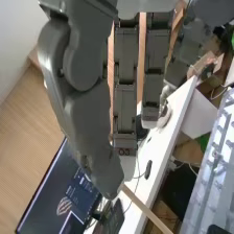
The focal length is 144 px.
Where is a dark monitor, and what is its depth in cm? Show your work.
Position in the image: (59, 193)
Edge pixels: (38, 185), (92, 214)
Size in the image = √((92 − 38)² + (214 − 185)²) = 61 px
Actual size ≈ 33.3 cm
Depth = focal length × actual size / size in the image = 144 × 33.3 / 61 = 78.6 cm
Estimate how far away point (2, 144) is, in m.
2.350
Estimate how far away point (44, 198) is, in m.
0.807
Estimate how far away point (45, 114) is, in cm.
254.5
